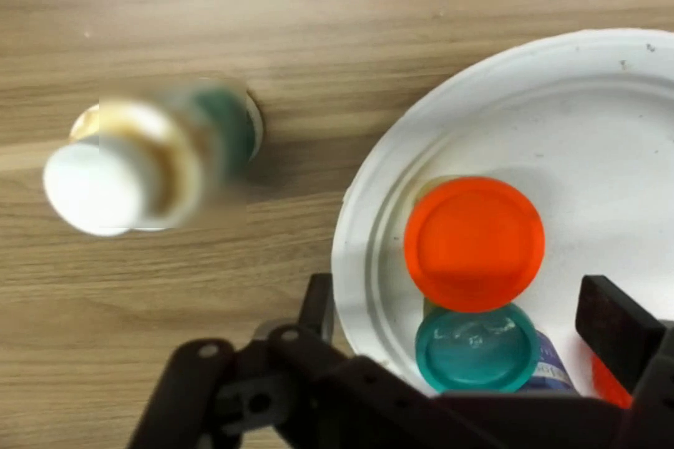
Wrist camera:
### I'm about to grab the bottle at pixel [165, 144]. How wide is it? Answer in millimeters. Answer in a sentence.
It's about 41 mm across.

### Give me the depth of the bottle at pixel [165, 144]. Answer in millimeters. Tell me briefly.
Looks like 132 mm.

